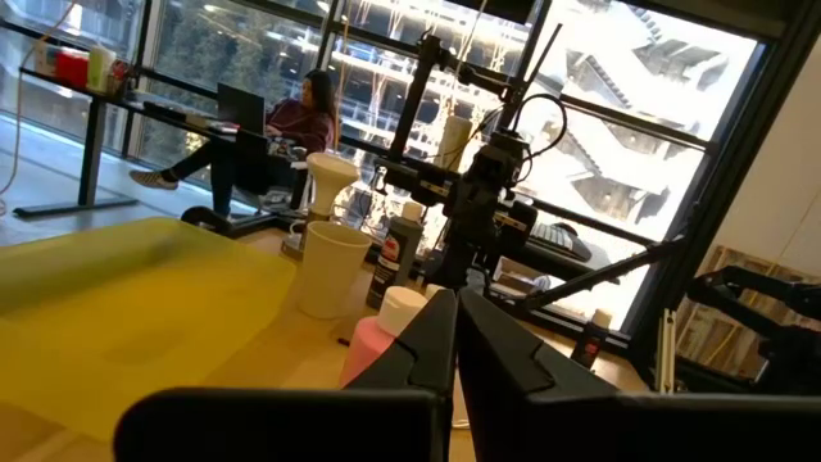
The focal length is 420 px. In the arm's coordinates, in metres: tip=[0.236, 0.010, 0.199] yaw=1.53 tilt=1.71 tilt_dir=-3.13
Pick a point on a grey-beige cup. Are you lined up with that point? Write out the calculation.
Grey-beige cup: at (331, 267)
Where the gripper would land, going straight down: below the picture
Offset right in the picture ≈ -0.073 m
Offset up in the picture ≈ 0.387 m
Picture right, in the arm's axes = (cos(yaw), sin(yaw)) = (cos(1.53), sin(1.53)) = (0.041, 0.999)
Picture up, in the arm's axes = (-sin(yaw), cos(yaw)) = (-0.999, 0.041)
Move = offset right · picture right + offset up · picture up = -0.073 · (0.041, 0.999) + 0.387 · (-0.999, 0.041) = (-0.390, -0.057) m
Goal = tip + move = (0.236, 0.010) + (-0.390, -0.057) = (-0.154, -0.047) m
Distance to move = √((-0.390)² + (-0.057)²) = 0.394 m
Lined up (within 0.02 m)? 0.394 ≥ 0.02, so no
